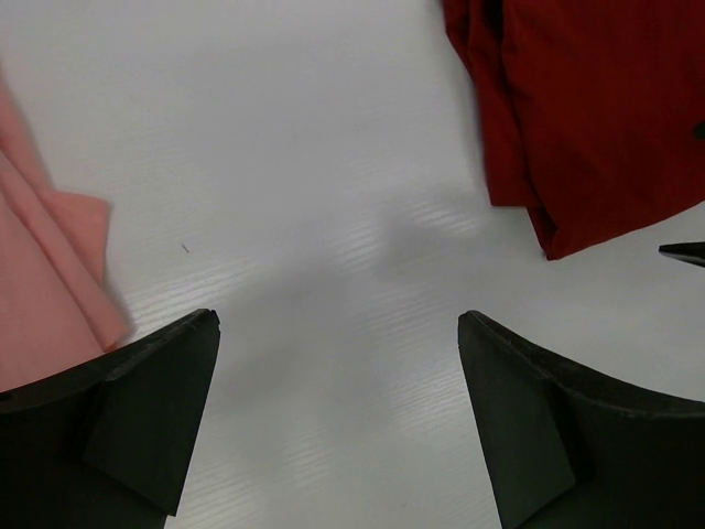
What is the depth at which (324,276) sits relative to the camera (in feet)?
0.968

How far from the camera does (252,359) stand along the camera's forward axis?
0.918ft

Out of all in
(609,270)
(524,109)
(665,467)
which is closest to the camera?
(665,467)

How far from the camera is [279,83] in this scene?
0.298 meters

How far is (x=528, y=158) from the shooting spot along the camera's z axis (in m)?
0.303

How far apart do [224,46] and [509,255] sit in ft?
0.831

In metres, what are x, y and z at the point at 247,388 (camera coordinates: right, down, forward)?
(-0.070, 0.076, 0.278)

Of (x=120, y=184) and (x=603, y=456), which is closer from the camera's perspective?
(x=603, y=456)

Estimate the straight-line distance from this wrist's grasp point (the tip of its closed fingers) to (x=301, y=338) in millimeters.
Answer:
145

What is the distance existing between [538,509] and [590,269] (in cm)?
30.4

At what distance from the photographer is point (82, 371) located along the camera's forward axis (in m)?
0.091

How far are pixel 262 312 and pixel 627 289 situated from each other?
29.4 centimetres

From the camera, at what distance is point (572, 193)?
1.019 ft

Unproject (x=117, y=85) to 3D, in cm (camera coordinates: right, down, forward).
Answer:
(-15.2, -11.8, 27.3)

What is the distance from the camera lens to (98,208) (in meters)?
0.260

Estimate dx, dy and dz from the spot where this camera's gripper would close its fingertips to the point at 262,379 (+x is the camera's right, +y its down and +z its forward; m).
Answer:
(-0.055, 0.055, 0.131)

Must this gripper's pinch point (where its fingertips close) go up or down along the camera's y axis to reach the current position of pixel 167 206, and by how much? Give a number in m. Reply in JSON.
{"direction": "up", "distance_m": 0.057}

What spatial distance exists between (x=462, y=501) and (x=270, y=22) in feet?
1.199

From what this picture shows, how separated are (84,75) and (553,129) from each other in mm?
314

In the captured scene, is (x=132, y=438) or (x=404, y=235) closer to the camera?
(x=132, y=438)

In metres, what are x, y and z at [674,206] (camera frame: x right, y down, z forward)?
(0.255, -0.051, 0.341)

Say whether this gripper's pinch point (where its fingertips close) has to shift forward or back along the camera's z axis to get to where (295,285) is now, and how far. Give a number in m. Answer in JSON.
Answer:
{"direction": "forward", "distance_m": 0.141}

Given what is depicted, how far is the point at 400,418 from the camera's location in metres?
0.300

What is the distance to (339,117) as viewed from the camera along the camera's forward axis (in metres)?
0.306

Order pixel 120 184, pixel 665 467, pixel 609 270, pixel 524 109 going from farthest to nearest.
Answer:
pixel 609 270, pixel 524 109, pixel 120 184, pixel 665 467

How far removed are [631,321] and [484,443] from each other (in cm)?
29.6
